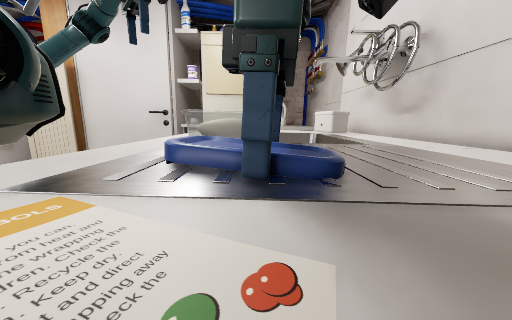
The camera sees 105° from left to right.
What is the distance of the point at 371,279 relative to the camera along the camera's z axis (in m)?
0.060

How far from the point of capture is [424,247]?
7.6 centimetres

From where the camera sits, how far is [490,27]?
0.423 metres

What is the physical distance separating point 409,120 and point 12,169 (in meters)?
0.861

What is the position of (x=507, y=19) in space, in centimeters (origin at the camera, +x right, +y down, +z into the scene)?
(49.9, -27.9, 39.4)

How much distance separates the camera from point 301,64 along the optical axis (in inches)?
100.79

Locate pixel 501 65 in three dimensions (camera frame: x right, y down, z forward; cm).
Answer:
(49.7, -19.1, 40.2)

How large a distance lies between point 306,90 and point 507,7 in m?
2.173

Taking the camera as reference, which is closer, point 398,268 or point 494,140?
point 398,268

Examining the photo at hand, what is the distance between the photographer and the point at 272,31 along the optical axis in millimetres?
135

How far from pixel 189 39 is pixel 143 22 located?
1.683m

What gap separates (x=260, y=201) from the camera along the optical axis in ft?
0.380

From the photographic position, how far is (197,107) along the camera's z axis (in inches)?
99.82

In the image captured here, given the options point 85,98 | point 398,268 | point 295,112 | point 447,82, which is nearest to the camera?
point 398,268

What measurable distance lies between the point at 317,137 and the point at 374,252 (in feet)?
2.538

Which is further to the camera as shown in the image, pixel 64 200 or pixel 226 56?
pixel 226 56

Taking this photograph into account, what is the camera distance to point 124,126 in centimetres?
187.6

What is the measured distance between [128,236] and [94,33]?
89.8 centimetres

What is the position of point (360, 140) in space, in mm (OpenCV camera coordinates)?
(284, -53, 539)

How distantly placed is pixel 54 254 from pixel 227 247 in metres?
0.057

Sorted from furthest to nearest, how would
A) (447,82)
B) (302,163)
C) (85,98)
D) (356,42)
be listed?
(85,98), (356,42), (447,82), (302,163)

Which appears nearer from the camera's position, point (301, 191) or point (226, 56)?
point (301, 191)

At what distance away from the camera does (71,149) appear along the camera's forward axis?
1.824 meters
